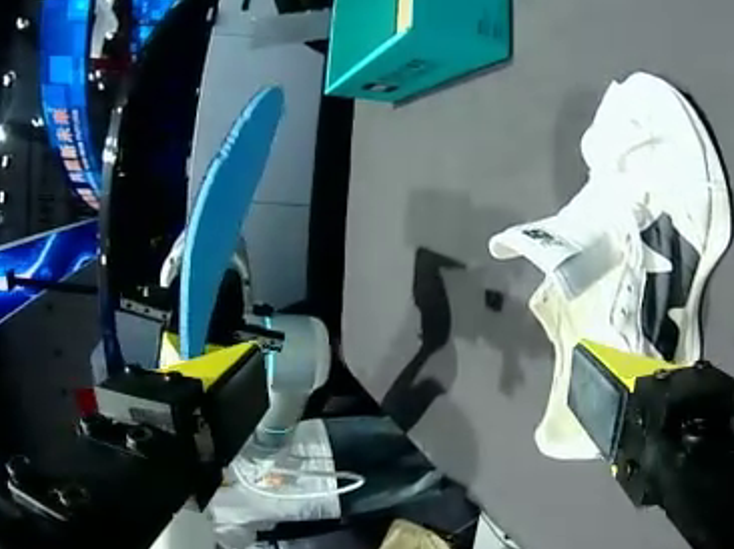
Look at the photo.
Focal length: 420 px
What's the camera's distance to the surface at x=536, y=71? 40.6 centimeters.
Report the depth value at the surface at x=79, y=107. 443.8 centimeters.
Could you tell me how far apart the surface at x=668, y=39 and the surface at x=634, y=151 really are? 12.8 centimeters.
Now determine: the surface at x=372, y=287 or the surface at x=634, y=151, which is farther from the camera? The surface at x=372, y=287.
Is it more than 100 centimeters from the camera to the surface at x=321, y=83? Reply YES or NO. YES.
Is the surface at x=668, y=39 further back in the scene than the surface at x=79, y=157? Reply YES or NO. NO.
